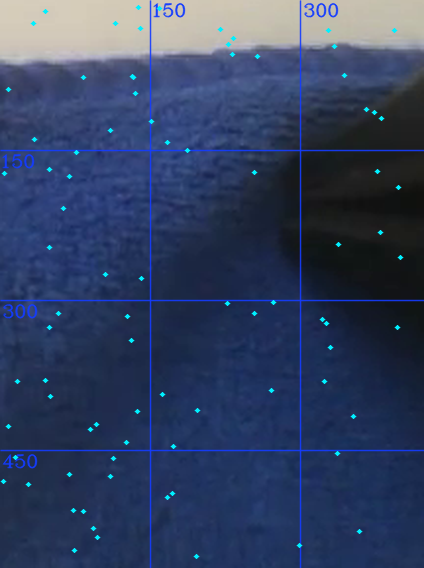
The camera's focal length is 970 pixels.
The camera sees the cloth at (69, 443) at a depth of 11 centimetres.
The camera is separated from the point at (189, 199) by 11 centimetres.
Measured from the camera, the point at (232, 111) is 11 centimetres away.
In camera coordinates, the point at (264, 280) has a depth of 11 centimetres.
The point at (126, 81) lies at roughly 11 centimetres from the camera.
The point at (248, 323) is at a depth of 11 centimetres.
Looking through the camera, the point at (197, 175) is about 11 centimetres away.
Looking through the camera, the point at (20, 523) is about 10 centimetres away.
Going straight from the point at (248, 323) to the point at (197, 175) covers 2 centimetres.
